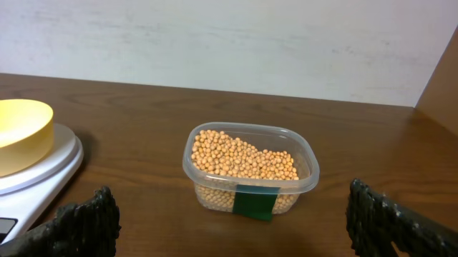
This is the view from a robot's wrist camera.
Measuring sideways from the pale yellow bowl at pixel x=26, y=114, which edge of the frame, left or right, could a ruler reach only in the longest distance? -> right
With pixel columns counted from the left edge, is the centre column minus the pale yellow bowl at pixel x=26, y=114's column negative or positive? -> positive
